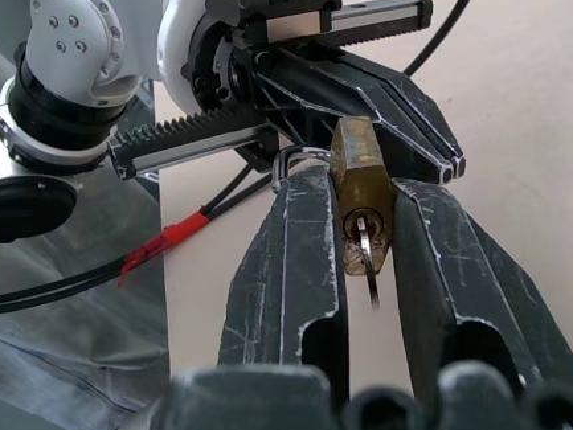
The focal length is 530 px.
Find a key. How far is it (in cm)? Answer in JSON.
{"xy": [367, 242], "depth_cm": 9.7}
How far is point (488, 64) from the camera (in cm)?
34.3
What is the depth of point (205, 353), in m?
0.278
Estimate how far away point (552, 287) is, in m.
0.224
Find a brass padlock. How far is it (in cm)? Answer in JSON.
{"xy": [361, 195], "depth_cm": 9.3}
